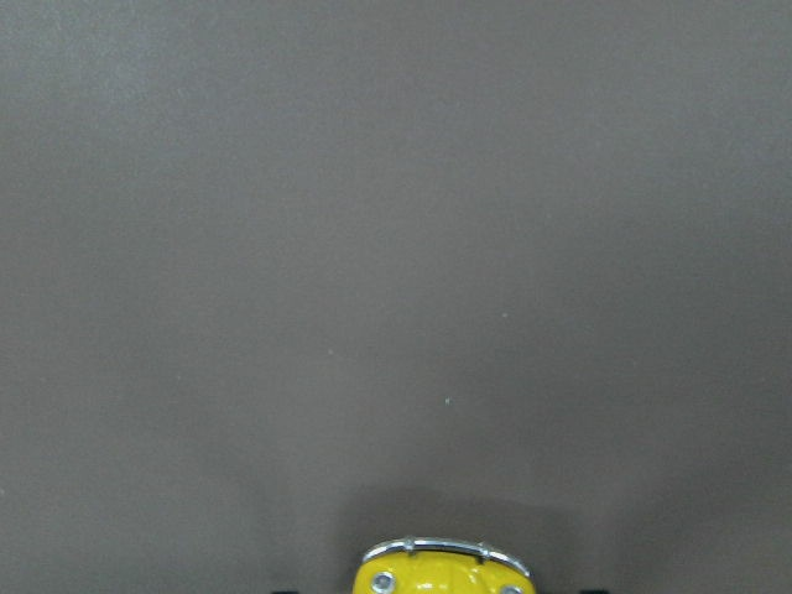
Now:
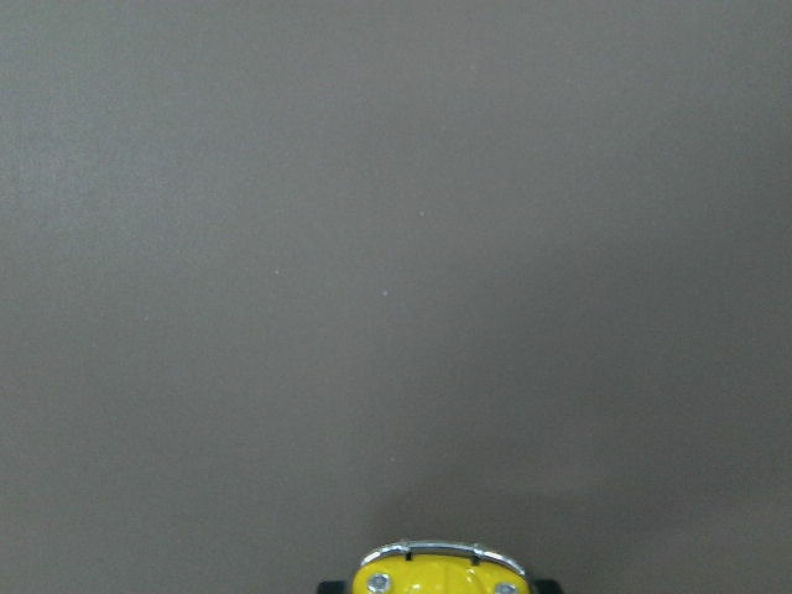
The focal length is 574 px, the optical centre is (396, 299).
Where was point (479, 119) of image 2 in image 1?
[591, 210]
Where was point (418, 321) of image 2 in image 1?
[477, 434]
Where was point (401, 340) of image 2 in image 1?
[454, 452]
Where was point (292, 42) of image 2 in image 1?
[389, 68]
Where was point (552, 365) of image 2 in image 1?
[612, 511]
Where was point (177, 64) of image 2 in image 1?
[248, 70]
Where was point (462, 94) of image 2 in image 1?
[577, 175]
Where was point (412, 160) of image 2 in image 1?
[504, 245]
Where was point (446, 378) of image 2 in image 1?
[495, 502]
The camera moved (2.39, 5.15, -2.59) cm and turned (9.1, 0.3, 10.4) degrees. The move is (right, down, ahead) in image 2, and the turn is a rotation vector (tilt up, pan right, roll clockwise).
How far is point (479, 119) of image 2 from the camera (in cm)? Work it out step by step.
In image 1: (591, 210)
Lens distortion: small
With the camera's turn undone = (591, 210) rotated by (-9.1, -0.3, -10.4) degrees = (574, 269)
Parallax in y = 269 - 119 = 150 px
Pixels from centre = 269 - 299 = -30 px
Depth = (focal length * move down - pixels from centre * move ahead) / parallax = (574 * 5.15 - (-30) * (-2.59)) / 150 = (2956.1 - 77.7) / 150 = 2878.4 / 150 = 19.2 cm
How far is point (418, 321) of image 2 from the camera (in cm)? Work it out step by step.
In image 1: (477, 434)
Lens distortion: small
With the camera's turn undone = (477, 434) rotated by (-9.1, -0.3, -10.4) degrees = (511, 516)
Parallax in y = 516 - 321 = 195 px
Pixels from centre = 516 - 299 = 217 px
Depth = (focal length * move down - pixels from centre * move ahead) / parallax = (574 * 5.15 - 217 * (-2.59)) / 195 = (2956.1 - (-562.03)) / 195 = 3518.13 / 195 = 18.0 cm
